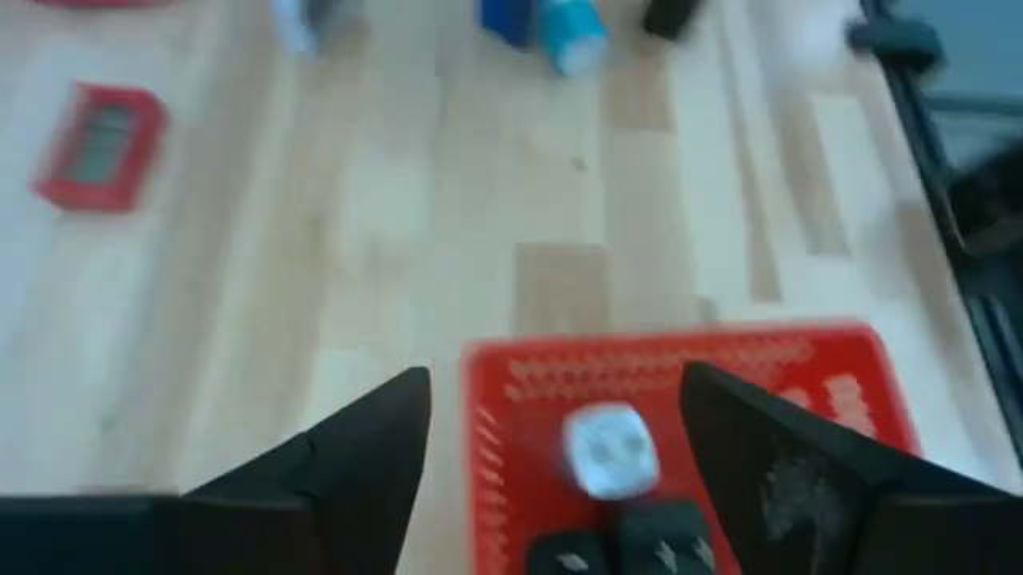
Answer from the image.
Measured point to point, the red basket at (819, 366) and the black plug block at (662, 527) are 9 centimeters apart.
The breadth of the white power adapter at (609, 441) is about 3 centimeters.
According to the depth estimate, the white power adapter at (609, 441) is 19 centimeters from the camera.
